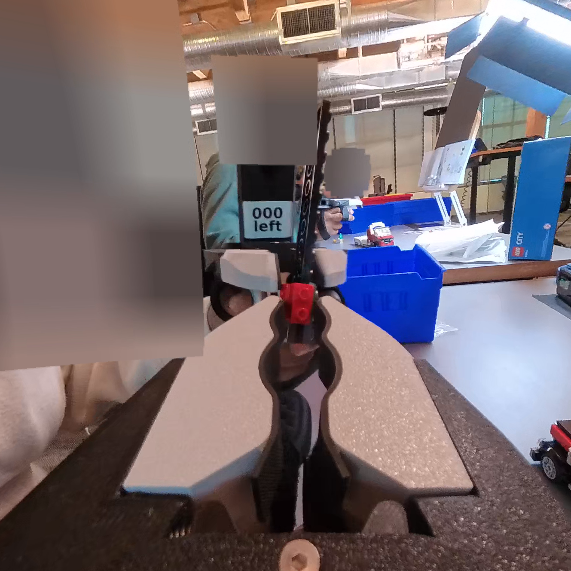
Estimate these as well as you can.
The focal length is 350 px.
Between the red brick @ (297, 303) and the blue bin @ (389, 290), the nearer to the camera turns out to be the red brick.
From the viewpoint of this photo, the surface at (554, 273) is 67.9 centimeters away.
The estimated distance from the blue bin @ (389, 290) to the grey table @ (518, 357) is 17.3 centimeters.
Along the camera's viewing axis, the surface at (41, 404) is 23.2 centimeters out.
